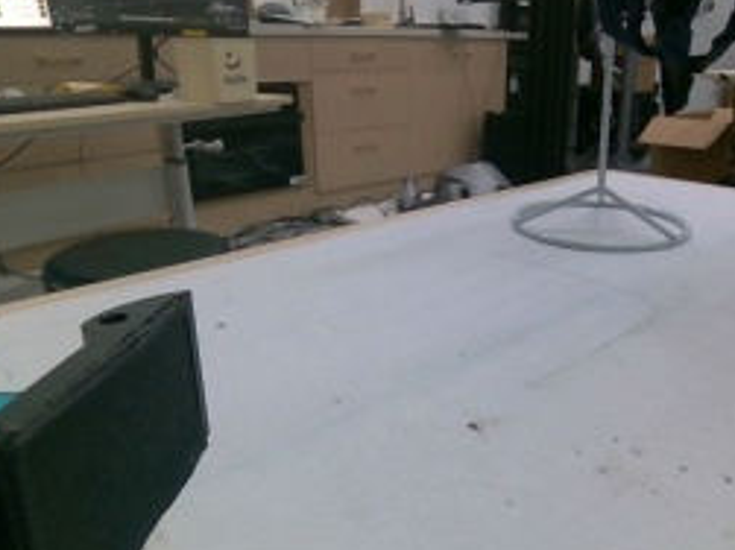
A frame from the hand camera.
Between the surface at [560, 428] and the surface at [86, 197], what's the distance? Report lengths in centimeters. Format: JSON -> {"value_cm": 185}
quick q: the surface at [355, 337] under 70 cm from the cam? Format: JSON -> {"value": true}
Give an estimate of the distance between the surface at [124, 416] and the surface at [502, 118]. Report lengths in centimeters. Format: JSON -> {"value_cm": 327}
